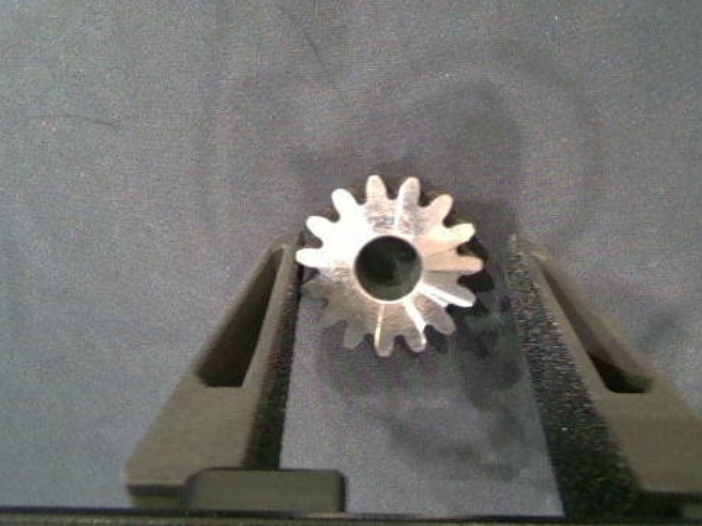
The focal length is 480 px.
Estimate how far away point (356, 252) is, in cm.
11.1
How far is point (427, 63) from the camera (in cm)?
12.2
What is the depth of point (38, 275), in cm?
13.6
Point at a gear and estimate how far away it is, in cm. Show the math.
Pixel: (370, 297)
Opposite edges: (325, 299), (463, 223)
Apparent size = √((463 - 325)² + (299 - 223)²) = 158 px
Physical size ≈ 3.7 cm
Depth = focal length · physical size / apparent size = 480 · 3.7 / 158 = 11.2 cm
